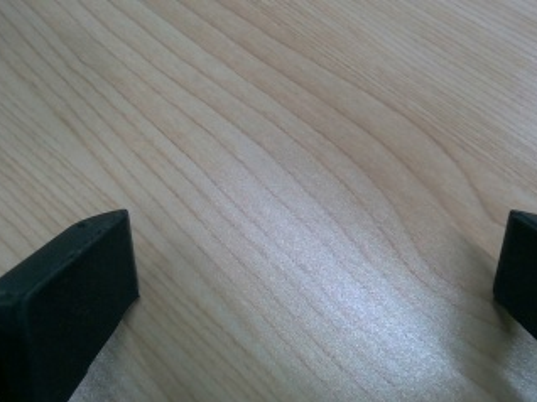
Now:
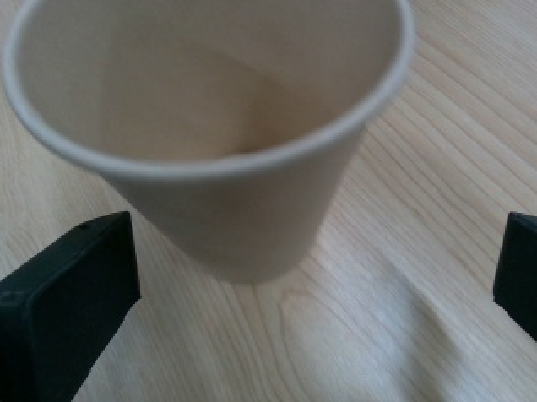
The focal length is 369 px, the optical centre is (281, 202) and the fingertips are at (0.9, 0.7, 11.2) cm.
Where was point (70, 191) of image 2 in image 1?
out of view
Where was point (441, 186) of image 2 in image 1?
[69, 55]
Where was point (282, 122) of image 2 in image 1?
out of view
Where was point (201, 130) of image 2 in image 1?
out of view
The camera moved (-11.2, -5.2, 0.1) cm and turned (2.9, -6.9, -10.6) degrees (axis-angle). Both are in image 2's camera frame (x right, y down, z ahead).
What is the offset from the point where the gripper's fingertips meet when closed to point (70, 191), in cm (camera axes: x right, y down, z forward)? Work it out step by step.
Match in image 1: out of view, so can't triangulate
Estimated depth ~ 14.8 cm
Right of the camera = (x - centre x) * depth / focal length = (70 - 281) * 14.8 / 369 = -8.5 cm
Down from the camera = (y - centre y) * depth / focal length = (191 - 202) * 14.8 / 369 = -0.4 cm
Offset = (right, down, depth) - fingertips = (-8.5, -0.4, 14.8) - (0.9, 0.7, 11.2) = (-9.4, -1.1, 3.6) cm
Between the fingers? no
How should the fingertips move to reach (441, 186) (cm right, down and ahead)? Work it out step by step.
Match in image 1: (69, 55)
Lens distortion: small
Corrected for the turn = (69, 55) rotated by (-2.9, 6.9, 10.6) degrees = (154, 54)
Parallax in x = 154 - 441 = -287 px
Pixels from centre = 154 - 281 = -127 px
Depth = (focal length * move right - pixels from centre * move ahead) / parallax = (369 * (-11.2) - (-127) * 0.1) / (-287) = (-4132.8 - (-12.7)) / (-287) = -4120.1 / (-287) = 14.4 cm
Right of the camera = (x - centre x) * depth / focal length = (441 - 281) * 14.4 / 369 = 6.2 cm
Down from the camera = (y - centre y) * depth / focal length = (186 - 202) * 14.4 / 369 = -0.6 cm
Offset = (right, down, depth) - fingertips = (6.2, -0.6, 14.4) - (0.9, 0.7, 11.2) = (5.3, -1.3, 3.2) cm
Between the fingers? no
